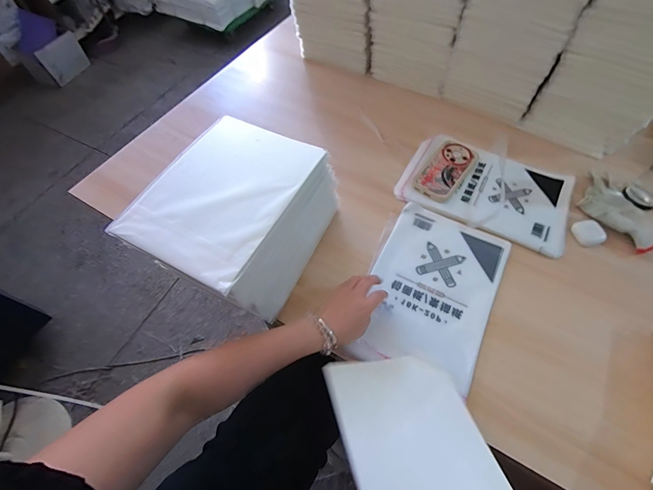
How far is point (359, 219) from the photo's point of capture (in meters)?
0.688

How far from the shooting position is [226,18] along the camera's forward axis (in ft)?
7.279

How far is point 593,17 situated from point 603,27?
0.077 feet

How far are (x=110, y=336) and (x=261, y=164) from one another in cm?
123.9

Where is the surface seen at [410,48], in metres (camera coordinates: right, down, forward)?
(0.197, -0.461, 0.761)

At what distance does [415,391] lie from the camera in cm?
45.9

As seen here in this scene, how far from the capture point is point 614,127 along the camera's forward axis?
2.162 feet

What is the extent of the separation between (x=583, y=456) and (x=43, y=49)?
2973 mm

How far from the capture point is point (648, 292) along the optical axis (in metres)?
0.557

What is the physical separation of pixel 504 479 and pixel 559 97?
2.335 feet

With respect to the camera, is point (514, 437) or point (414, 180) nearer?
point (514, 437)

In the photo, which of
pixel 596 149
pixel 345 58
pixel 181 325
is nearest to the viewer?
pixel 596 149

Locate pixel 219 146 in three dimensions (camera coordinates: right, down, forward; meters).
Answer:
(-0.164, -0.150, 0.496)

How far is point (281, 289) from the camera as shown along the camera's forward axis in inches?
20.48

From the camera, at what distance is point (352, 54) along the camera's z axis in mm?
846

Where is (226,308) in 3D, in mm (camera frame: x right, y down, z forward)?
(-438, 277, 1426)

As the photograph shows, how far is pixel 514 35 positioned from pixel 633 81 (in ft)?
0.726

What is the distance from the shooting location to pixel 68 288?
1.444m

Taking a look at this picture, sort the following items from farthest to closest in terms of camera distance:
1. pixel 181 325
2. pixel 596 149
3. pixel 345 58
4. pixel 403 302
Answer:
pixel 181 325 > pixel 345 58 > pixel 596 149 > pixel 403 302

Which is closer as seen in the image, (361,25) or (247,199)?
(247,199)

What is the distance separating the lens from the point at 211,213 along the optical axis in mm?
427

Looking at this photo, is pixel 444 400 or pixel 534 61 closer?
pixel 444 400

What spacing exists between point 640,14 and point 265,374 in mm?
770
